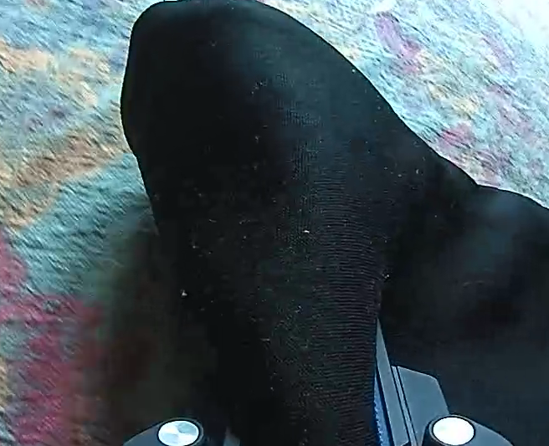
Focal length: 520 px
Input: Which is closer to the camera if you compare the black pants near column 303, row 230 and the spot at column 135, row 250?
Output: black pants near column 303, row 230
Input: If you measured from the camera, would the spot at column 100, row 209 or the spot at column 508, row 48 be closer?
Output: spot at column 100, row 209
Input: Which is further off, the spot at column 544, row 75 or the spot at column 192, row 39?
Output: spot at column 544, row 75
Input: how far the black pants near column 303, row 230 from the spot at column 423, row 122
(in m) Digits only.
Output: 0.241
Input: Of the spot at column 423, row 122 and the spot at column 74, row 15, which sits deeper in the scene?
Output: spot at column 423, row 122
